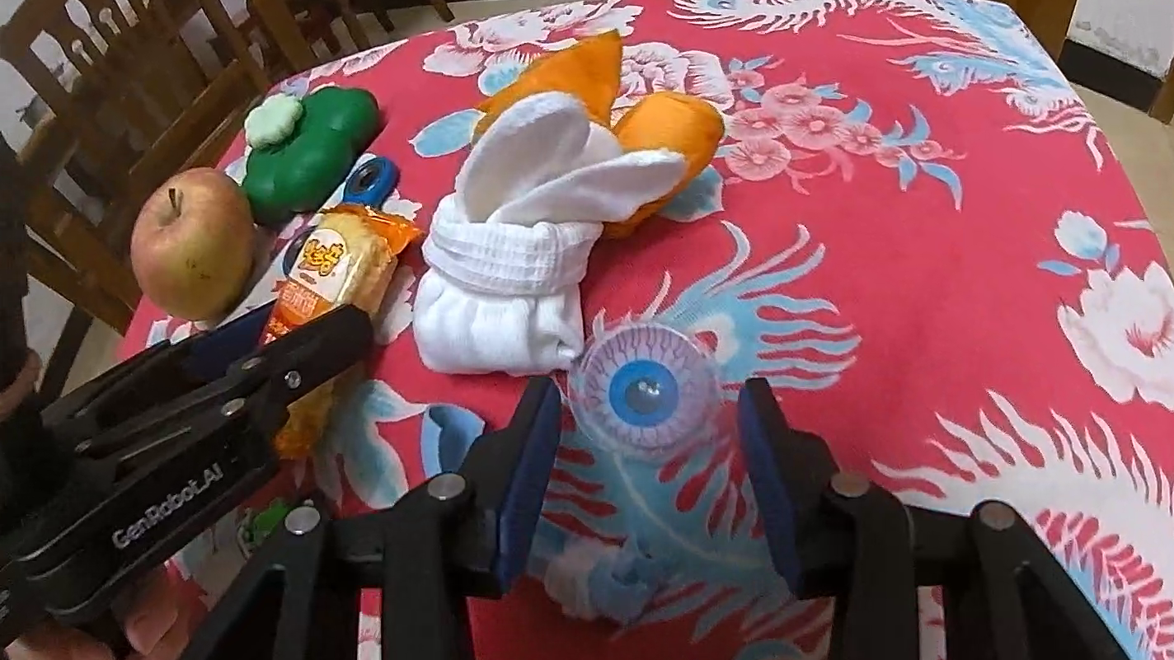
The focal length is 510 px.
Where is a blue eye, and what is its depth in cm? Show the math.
Location: (643, 390)
Edges: (588, 349), (701, 431)
Apparent size = sqrt((701 - 588)**2 + (431 - 349)**2) = 140 px
Actual size ~ 3.7 cm
Depth = focal length * actual size / apparent size = 510 * 3.7 / 140 = 13.5 cm
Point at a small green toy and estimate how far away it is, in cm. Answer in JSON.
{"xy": [290, 177], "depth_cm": 20.2}
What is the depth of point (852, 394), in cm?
12.5
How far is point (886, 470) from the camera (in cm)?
11.1
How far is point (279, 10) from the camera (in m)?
0.850
